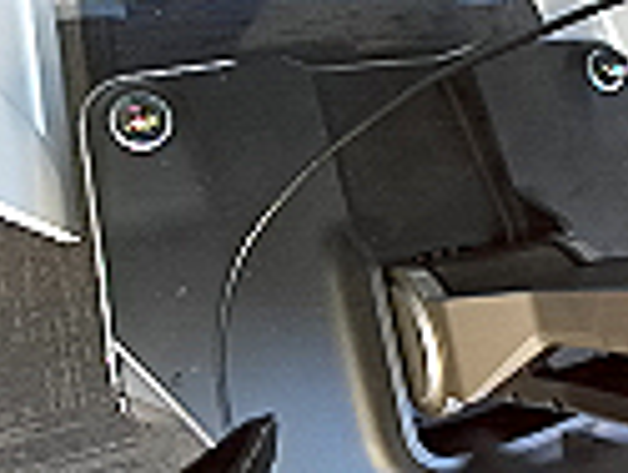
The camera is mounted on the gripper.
From the viewpoint of this photo, point 590,83 is 53.8 cm away.
The straight-line distance between point 590,83 and point 625,153 is 9.5 cm.
Point 429,289 appears at a camera distance of 34.5 cm.
Relative to the camera, point 580,123 sits at a depth of 52.3 cm.
